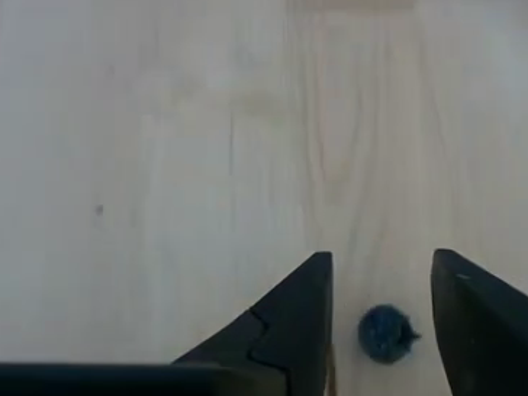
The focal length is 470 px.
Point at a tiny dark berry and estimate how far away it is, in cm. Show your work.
Pixel: (385, 332)
Edge pixels: (364, 314), (405, 355)
Size in the image = √((405 − 364)² + (355 − 314)²) = 58 px
Physical size ≈ 1.5 cm
Distance from the camera = focal length × physical size / size in the image = 470 × 1.5 / 58 = 12.2 cm
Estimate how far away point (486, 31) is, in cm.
17.0
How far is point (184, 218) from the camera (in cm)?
13.5
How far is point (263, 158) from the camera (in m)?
0.143
